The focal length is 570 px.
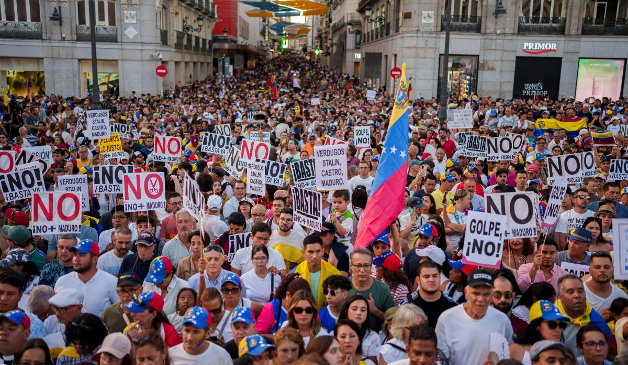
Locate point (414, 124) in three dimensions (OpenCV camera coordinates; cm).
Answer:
(393, -229, 2231)

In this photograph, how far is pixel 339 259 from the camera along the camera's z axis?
6969 mm

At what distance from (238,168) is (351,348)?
660 centimetres

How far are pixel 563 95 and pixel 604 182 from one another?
26874 mm

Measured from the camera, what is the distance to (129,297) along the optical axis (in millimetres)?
5559

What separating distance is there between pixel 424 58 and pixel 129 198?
28.1 m

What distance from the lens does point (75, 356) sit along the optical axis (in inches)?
185

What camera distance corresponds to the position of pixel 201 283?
6.07 metres

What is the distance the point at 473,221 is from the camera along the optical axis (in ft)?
21.0

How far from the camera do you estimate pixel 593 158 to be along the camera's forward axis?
10.3m

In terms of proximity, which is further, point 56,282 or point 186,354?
point 56,282

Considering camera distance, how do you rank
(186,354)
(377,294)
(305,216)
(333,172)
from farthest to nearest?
(333,172), (305,216), (377,294), (186,354)

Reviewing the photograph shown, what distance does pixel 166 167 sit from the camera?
41.7 feet

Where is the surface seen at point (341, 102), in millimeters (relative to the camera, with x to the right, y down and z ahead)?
(1379, -3931, 28062)

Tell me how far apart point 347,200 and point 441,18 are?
27.9 meters

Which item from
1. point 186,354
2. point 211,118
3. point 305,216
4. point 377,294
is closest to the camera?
point 186,354

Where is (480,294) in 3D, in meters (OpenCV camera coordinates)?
(1.43, 0.96, 4.88)

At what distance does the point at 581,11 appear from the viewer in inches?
1310

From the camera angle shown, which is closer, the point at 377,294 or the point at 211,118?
the point at 377,294

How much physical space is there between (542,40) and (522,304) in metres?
31.5

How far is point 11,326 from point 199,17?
4381 centimetres

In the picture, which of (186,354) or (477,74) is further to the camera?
(477,74)

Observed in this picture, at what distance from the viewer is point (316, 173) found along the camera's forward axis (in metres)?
9.43
